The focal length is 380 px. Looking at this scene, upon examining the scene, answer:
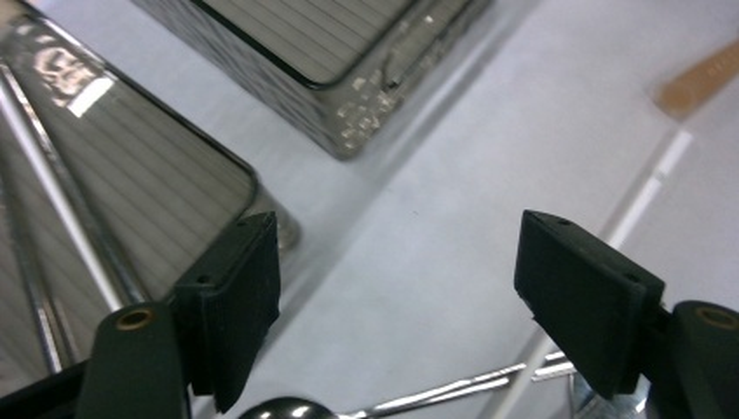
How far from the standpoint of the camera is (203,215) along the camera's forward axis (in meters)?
0.211

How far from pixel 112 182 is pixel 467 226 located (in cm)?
20.6

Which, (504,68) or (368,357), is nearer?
(368,357)

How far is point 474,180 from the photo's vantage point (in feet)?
0.684

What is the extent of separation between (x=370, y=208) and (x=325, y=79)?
0.272ft

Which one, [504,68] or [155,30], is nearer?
[504,68]

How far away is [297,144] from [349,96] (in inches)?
2.87

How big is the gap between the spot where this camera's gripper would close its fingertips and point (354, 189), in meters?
0.102

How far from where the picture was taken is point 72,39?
249 mm

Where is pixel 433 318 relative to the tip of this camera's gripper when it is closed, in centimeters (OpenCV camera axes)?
(2.3, 4.7, 7.8)

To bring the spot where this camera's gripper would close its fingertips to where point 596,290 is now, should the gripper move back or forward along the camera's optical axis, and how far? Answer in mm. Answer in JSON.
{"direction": "back", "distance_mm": 42}

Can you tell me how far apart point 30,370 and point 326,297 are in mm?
159

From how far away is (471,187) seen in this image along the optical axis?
207 millimetres

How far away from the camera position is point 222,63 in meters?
0.220

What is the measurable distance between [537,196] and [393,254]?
84mm

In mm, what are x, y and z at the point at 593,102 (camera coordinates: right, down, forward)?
(128, -62, 215)

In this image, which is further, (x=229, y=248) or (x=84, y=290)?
(x=84, y=290)

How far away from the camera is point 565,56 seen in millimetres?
224

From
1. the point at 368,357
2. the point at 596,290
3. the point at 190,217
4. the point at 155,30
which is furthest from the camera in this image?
the point at 155,30

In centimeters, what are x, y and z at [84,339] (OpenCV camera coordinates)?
(-15.1, 6.8, 19.8)

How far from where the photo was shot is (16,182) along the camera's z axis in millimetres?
225

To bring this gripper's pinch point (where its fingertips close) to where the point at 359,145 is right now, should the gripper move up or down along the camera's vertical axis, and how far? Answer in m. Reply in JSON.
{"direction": "up", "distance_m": 0.043}

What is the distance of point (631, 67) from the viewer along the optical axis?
219 millimetres

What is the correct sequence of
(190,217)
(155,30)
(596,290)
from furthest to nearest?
1. (155,30)
2. (190,217)
3. (596,290)

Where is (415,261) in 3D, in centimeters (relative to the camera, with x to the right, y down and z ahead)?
(2.4, 2.7, 19.9)

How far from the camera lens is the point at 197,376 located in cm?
6.7

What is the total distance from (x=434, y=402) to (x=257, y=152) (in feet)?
0.539
